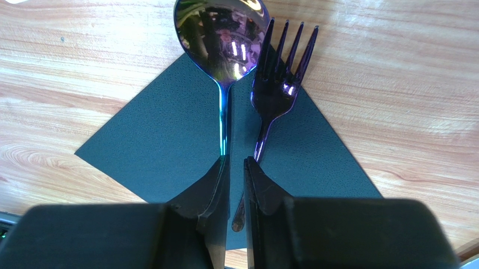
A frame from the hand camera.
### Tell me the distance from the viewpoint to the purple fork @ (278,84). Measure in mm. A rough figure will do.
About 121 mm.

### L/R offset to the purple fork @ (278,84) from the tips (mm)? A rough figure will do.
Right by 21 mm.

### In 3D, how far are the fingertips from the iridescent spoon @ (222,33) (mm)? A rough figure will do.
About 76 mm.

